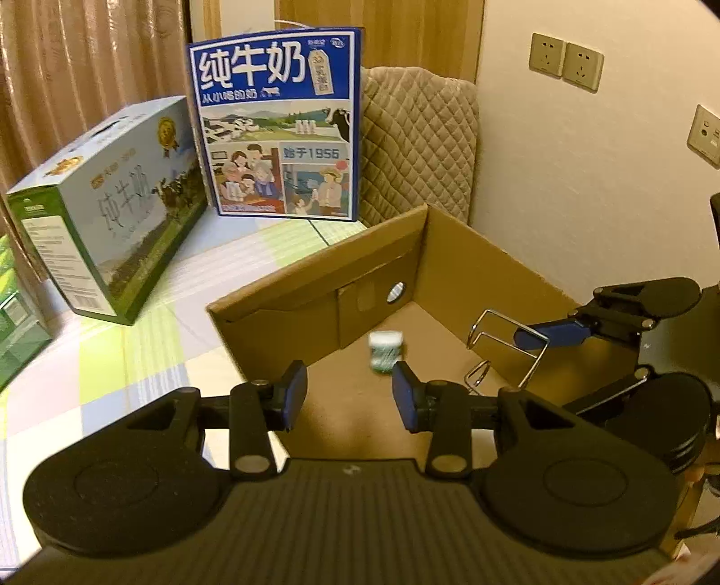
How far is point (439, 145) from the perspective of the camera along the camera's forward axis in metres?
0.636

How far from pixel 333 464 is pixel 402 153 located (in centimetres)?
62.1

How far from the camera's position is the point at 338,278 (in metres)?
0.264

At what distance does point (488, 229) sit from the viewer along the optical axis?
0.859 meters

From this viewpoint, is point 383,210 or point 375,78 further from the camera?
point 383,210

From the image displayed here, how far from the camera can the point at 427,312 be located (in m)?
0.369

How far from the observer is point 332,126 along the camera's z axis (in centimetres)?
38.9

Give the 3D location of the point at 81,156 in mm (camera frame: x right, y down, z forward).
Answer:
(-281, -135, 245)

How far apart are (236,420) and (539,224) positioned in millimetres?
818

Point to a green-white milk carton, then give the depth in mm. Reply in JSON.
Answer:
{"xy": [108, 212], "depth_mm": 287}

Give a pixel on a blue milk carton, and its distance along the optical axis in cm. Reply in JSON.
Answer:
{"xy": [279, 126], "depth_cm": 39.3}

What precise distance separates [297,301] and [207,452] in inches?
6.40

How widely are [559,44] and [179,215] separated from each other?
777mm

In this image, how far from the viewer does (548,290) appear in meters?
0.225

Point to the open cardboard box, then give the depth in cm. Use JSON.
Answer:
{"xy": [315, 279], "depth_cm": 24.9}

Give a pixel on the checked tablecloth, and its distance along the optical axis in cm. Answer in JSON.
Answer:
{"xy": [113, 360], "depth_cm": 30.9}

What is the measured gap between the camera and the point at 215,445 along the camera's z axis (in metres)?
0.258

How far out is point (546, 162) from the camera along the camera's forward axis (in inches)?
24.54

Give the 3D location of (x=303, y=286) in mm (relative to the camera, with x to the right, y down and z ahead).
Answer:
(-35, 0, 246)

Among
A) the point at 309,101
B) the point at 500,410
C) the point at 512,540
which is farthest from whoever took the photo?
the point at 309,101

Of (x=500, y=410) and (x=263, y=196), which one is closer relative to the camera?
(x=500, y=410)
